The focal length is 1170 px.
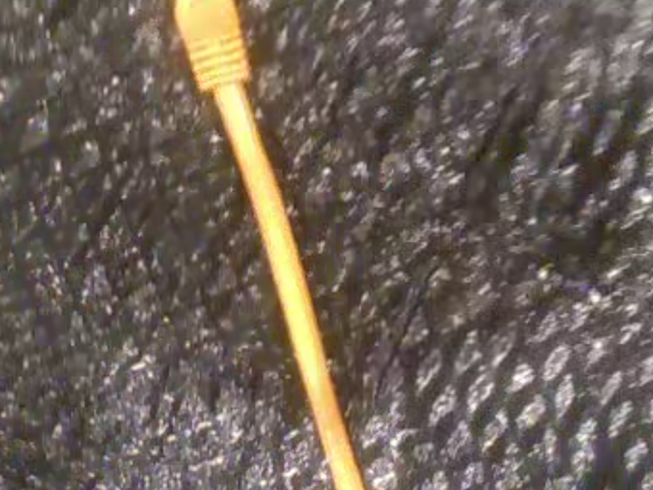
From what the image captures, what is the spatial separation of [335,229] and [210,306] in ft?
0.11

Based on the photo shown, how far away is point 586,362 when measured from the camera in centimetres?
26.6

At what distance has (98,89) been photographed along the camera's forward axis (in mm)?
252

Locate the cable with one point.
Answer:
[312, 379]

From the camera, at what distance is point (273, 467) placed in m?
0.27

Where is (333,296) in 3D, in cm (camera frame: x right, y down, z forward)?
(0.2, 1.2, 26.1)

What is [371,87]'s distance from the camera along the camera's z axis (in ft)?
0.84

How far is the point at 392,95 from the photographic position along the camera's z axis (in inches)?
10.11

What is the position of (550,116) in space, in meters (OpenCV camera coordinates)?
(0.048, -0.028, 0.259)

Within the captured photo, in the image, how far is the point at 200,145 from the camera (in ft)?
0.84

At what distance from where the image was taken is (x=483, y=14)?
25.5 centimetres

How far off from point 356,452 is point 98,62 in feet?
0.34

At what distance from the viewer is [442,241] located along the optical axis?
10.29 inches

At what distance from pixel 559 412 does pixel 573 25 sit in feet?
0.28

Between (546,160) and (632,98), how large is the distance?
0.02 m
